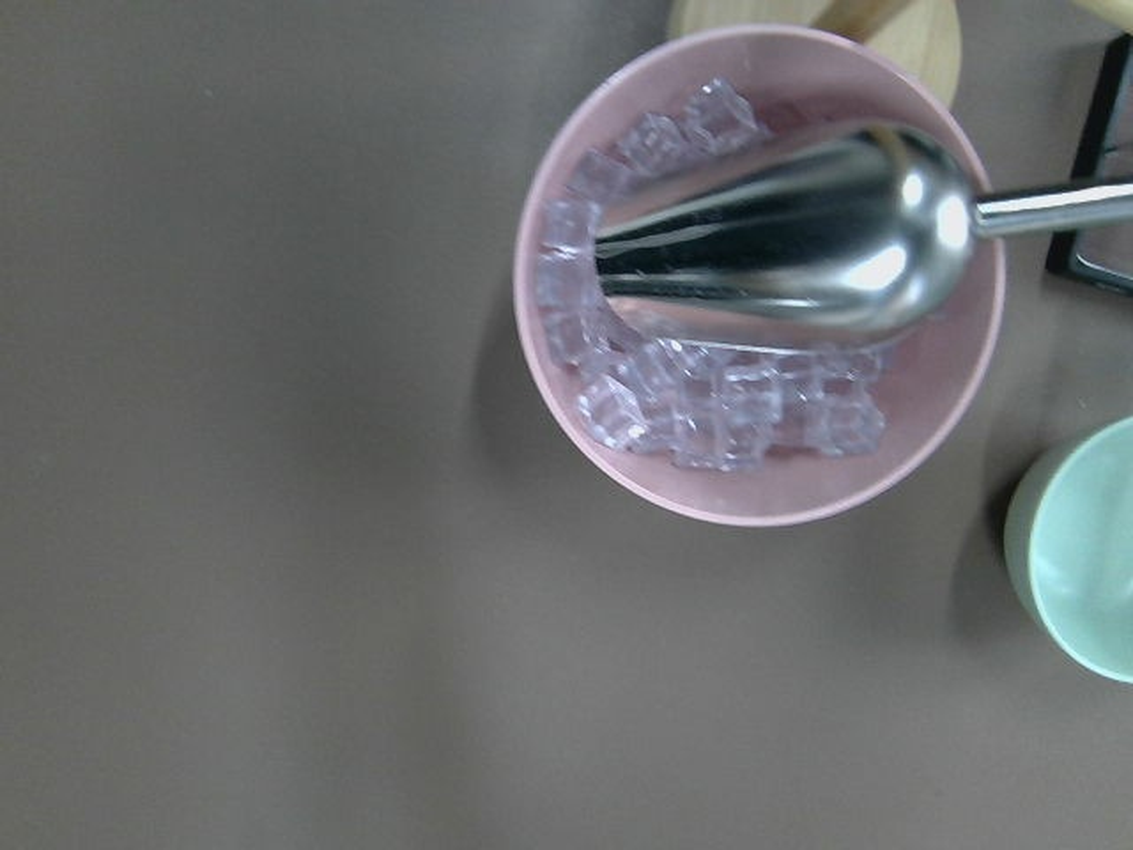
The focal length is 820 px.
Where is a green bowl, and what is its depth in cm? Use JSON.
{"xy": [1068, 535], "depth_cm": 43.9}
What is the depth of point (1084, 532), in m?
0.439
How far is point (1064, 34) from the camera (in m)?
0.427
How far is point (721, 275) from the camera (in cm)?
31.7
